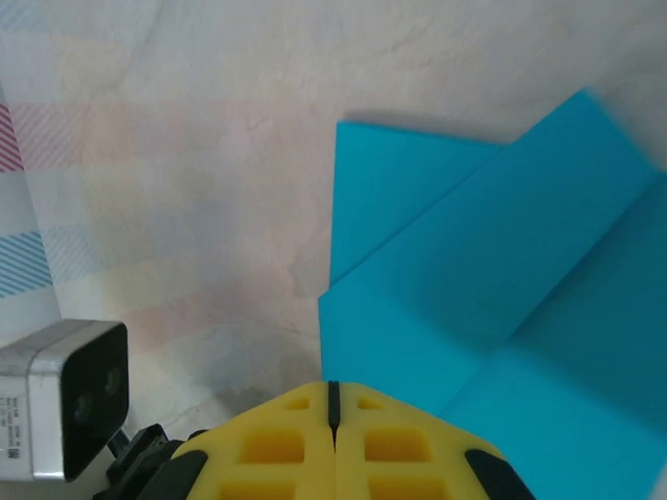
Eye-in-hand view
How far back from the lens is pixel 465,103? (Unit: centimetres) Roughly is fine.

9 centimetres from the camera.

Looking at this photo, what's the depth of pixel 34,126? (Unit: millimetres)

The depth is 419 millimetres.

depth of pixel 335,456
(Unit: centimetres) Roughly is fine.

It's about 6 centimetres away.

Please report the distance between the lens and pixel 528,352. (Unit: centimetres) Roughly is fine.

I'd say 10 centimetres.

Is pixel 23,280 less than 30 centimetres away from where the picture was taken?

No

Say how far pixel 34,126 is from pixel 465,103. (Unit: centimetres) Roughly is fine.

Straight line: 48 centimetres.

